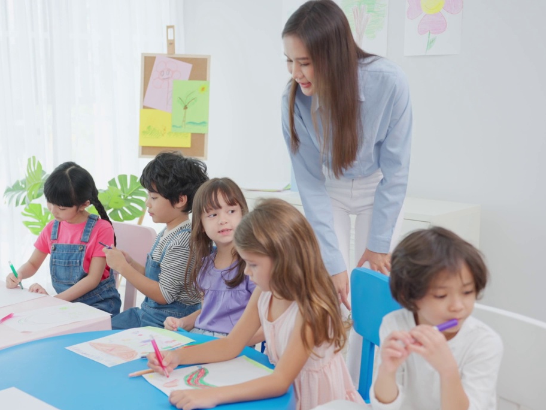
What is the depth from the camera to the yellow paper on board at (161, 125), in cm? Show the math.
Edge pixels: (139, 134), (191, 134)
True size across the view: about 30.6 cm
Size in pixels = 191 - 139 = 52 px
Focal length: about 640 px
Distance = focal length * true size / size in pixels = 640 * 30.6 / 52 = 376.6 cm
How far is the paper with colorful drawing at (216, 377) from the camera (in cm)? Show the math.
Edge pixels: (153, 385), (264, 365)
True size across the view: about 22.1 cm
Size in pixels = sqrt((264 - 153)^2 + (385 - 365)^2) = 113 px
Distance = focal length * true size / size in pixels = 640 * 22.1 / 113 = 125.2 cm
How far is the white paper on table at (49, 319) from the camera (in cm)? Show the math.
Edge pixels: (8, 326), (95, 308)
True size across the view: about 23.5 cm
Size in pixels = sqrt((95 - 8)^2 + (326 - 308)^2) = 89 px
Distance = focal length * true size / size in pixels = 640 * 23.5 / 89 = 169.0 cm
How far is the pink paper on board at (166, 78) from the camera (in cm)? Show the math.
Edge pixels: (174, 58), (159, 109)
True size across the view: about 31.1 cm
Size in pixels = sqrt((174 - 159)^2 + (109 - 58)^2) = 53 px
Distance = focal length * true size / size in pixels = 640 * 31.1 / 53 = 375.5 cm
